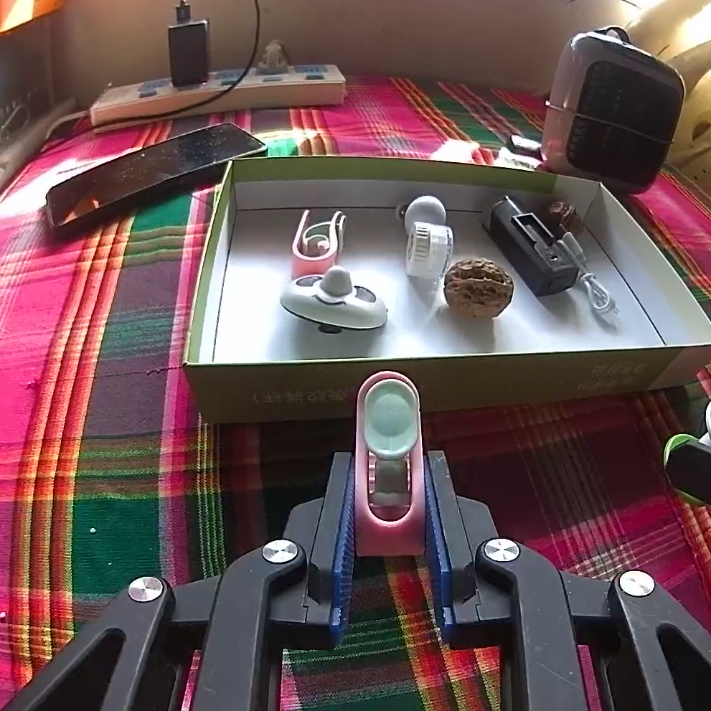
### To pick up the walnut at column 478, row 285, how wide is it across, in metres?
0.031

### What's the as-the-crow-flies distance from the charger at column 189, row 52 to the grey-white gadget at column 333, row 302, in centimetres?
34.3

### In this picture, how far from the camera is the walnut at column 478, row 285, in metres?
0.190

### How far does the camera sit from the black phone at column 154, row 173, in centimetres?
25.0

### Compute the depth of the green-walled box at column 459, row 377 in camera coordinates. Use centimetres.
15.2

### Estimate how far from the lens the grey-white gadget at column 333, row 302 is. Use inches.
6.7

